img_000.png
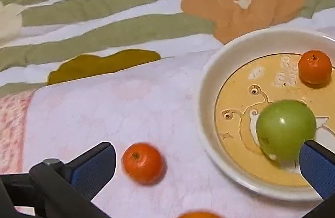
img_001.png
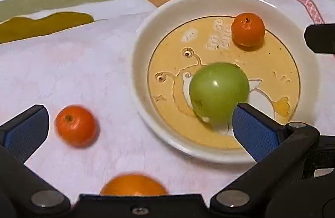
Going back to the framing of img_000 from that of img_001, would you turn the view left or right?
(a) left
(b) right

(a) left

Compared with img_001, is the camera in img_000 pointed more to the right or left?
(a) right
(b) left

(b) left

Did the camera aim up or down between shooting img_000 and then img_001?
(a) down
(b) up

(a) down

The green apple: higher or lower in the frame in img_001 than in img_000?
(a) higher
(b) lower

(a) higher

